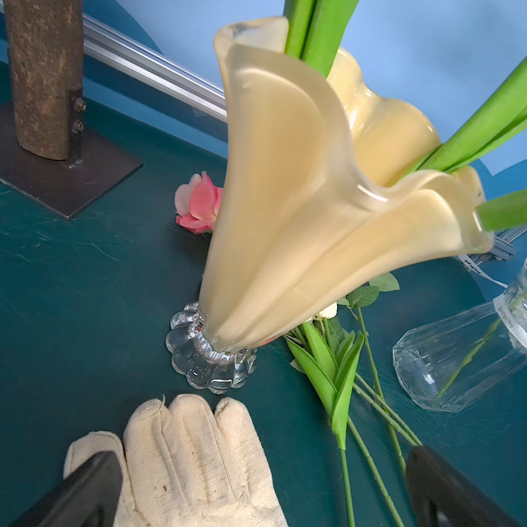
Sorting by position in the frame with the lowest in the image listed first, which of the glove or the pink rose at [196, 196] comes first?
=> the glove
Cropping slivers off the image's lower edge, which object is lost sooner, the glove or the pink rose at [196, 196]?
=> the glove
